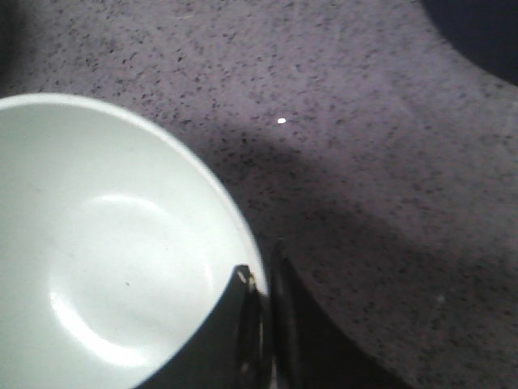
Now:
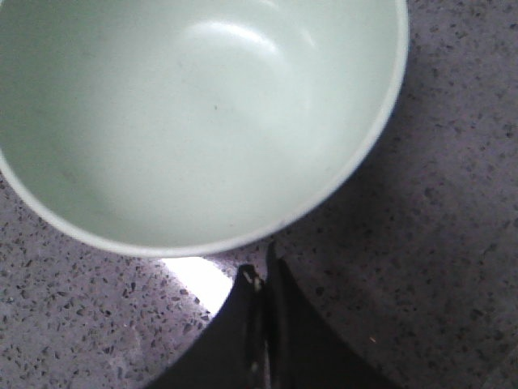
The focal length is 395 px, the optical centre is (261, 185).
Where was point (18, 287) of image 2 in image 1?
out of view
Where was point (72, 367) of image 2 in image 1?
out of view
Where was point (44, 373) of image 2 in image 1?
out of view
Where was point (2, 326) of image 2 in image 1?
out of view
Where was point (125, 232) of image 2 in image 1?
out of view
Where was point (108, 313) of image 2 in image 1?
out of view
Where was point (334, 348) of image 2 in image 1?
on the gripper
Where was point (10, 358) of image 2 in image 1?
out of view
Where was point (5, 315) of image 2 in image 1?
out of view
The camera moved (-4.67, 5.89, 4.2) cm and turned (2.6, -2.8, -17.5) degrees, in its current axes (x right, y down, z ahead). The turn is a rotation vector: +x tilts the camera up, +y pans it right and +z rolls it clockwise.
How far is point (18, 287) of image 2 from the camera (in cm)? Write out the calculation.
Same point in image 1: out of view, so can't triangulate
Depth ≈ 16.3 cm
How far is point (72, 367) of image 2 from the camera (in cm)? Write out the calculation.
Same point in image 1: out of view, so can't triangulate
Depth ≈ 15.3 cm
